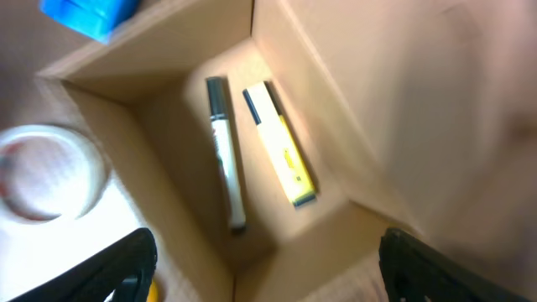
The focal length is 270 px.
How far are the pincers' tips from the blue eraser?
0.254 metres
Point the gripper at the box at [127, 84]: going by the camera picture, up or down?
Up
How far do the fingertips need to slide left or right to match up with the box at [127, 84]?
Left: 0.103 metres
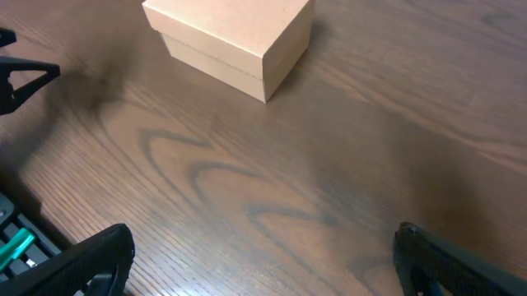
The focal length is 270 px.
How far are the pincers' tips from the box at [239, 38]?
0.283 metres
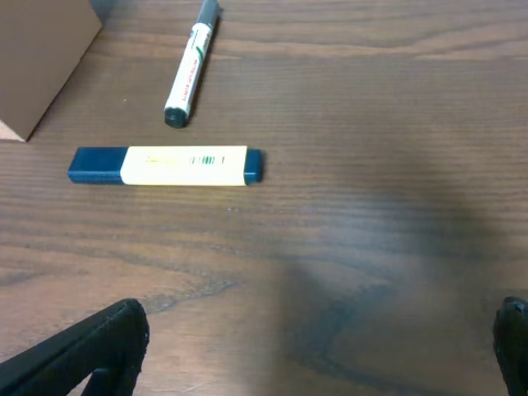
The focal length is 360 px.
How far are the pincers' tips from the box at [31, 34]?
0.290 metres
